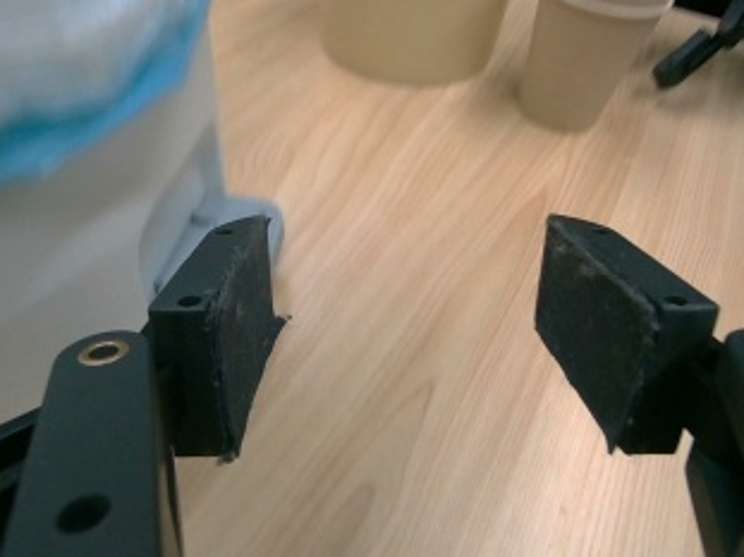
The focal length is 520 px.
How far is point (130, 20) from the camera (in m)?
0.11
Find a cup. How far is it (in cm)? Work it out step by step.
Pixel: (596, 17)
Edge pixels: (533, 39), (633, 61)
Span in pixels = √((633 − 533)² + (61 − 39)²) = 102 px
True span ≈ 5.9 cm
Depth = focal length × true span / span in pixels = 520 × 5.9 / 102 = 30.1 cm
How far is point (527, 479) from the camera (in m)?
0.19
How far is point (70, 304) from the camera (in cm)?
14.9
